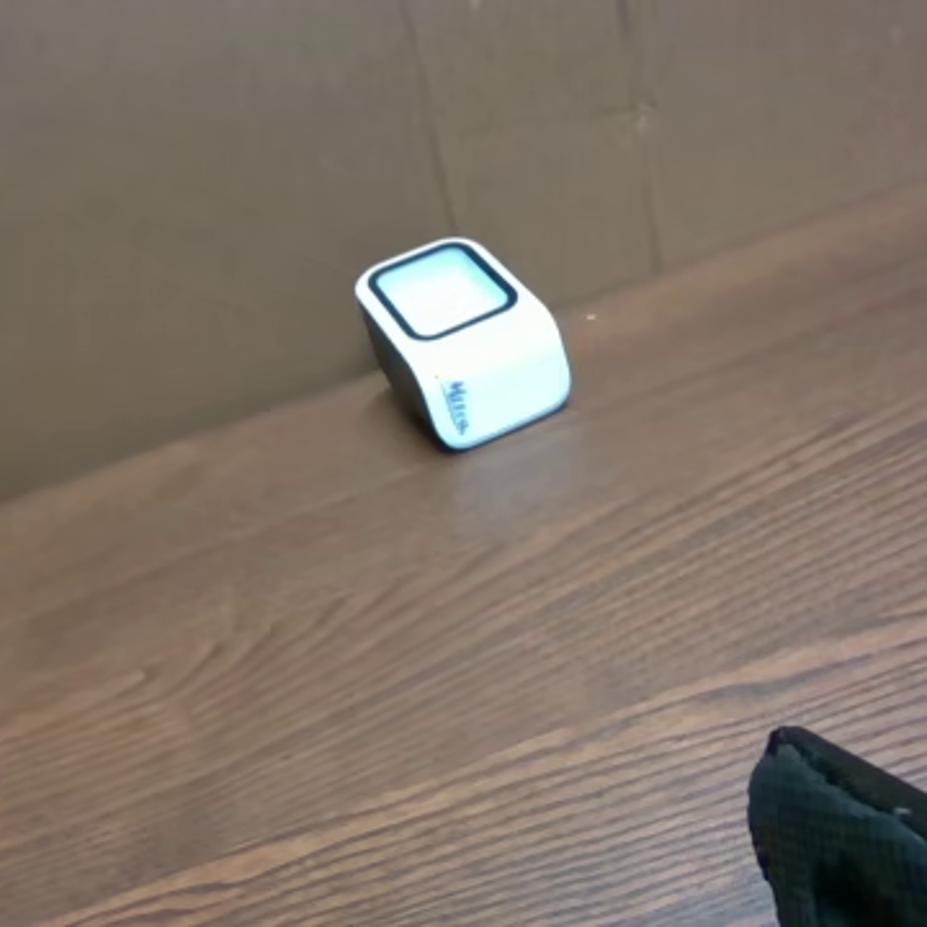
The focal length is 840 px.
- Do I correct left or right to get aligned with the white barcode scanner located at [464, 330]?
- From what I can see, right.
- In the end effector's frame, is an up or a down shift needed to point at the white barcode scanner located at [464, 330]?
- Move down.
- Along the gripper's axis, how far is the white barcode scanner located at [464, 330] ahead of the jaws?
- About 39.5 centimeters, forward only.
